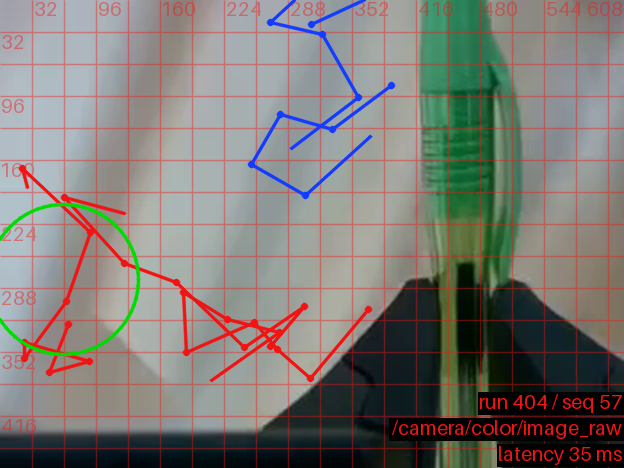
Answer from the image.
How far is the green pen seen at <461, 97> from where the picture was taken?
0.089 m.
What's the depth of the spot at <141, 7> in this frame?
0.239 m.
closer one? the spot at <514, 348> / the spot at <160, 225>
The spot at <514, 348>.
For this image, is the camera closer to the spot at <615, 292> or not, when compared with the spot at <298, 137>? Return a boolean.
True
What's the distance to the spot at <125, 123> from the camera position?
0.247 m.
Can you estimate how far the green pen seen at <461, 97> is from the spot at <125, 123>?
0.183 m.
